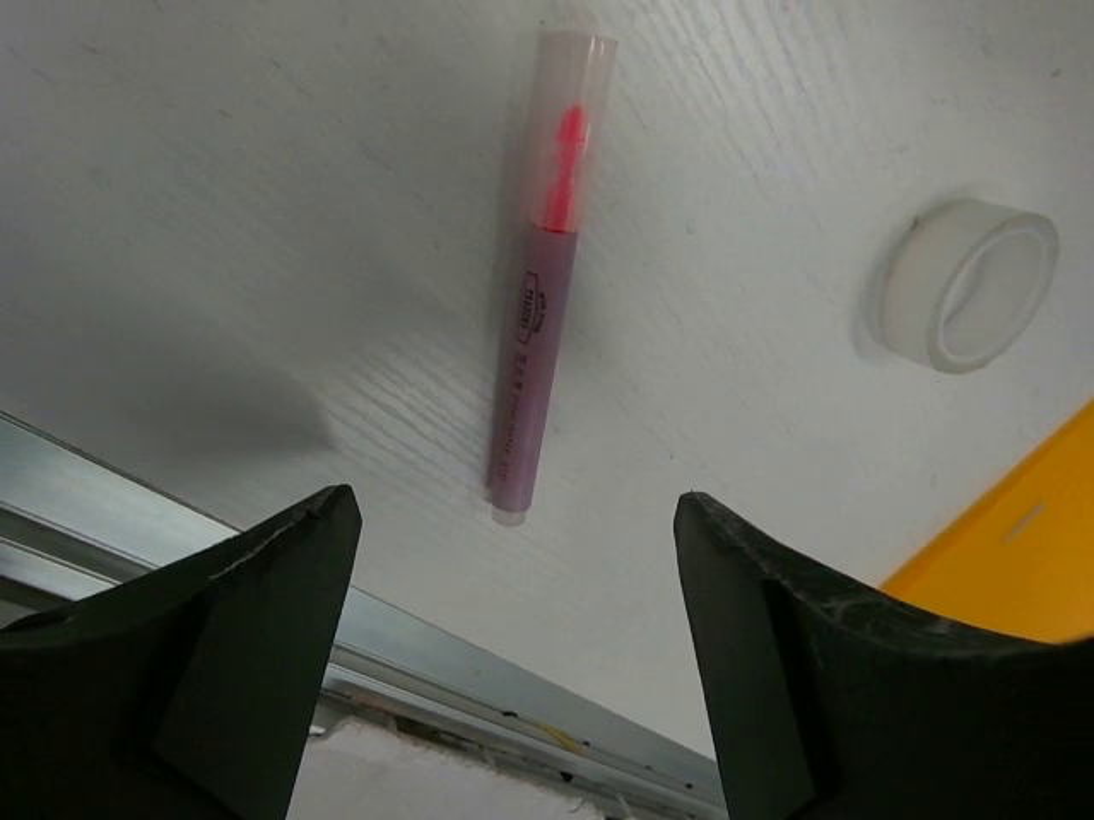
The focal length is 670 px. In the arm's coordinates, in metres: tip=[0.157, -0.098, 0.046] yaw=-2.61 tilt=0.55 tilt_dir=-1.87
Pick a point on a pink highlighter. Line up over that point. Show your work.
Pink highlighter: at (534, 325)
Where the gripper would land: (464, 426)
Error right in the picture ≈ 0.016 m
Error up in the picture ≈ 0.029 m
Picture right, in the arm's axes = (cos(yaw), sin(yaw)) = (cos(-2.61), sin(-2.61)) = (-0.862, -0.507)
Picture up, in the arm's axes = (-sin(yaw), cos(yaw)) = (0.507, -0.862)
Move = error right · picture right + error up · picture up = 0.016 · (-0.862, -0.507) + 0.029 · (0.507, -0.862) = (0.001, -0.033) m
Goal = tip + move = (0.157, -0.098) + (0.001, -0.033) = (0.158, -0.131) m
Length of the move = √(0.001² + (-0.033)²) = 0.033 m
Lined up already (within 0.02 m)? 0.033 ≥ 0.02, so no
